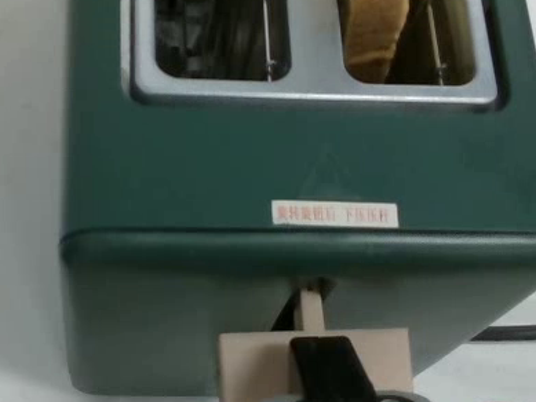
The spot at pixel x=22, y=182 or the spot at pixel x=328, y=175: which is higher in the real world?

the spot at pixel x=328, y=175

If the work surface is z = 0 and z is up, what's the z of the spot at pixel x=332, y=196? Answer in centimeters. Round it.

16 cm

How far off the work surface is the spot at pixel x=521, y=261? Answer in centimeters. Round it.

15 cm

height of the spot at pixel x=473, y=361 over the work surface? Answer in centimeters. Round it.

0 cm

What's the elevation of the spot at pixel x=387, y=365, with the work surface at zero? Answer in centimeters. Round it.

13 cm

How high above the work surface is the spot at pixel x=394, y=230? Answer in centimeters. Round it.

16 cm

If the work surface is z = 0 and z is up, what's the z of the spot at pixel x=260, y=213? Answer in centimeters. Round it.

16 cm

